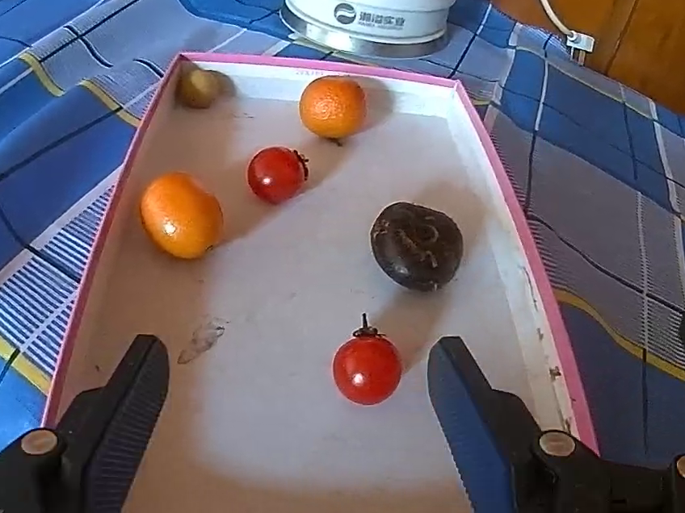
Side to side, the width of the red tomato @ (x=277, y=172) is about 2.7 cm.
In the real scene, the dark fruit @ (x=416, y=245) and the orange tomato @ (x=178, y=212) are separated by 10.2 cm, point to point.
The true width of the orange tomato @ (x=178, y=212) is 3.9 cm.
Comparing how far the red tomato @ (x=277, y=172) and the dark fruit @ (x=416, y=245) are from the camera, the nearer is the dark fruit.
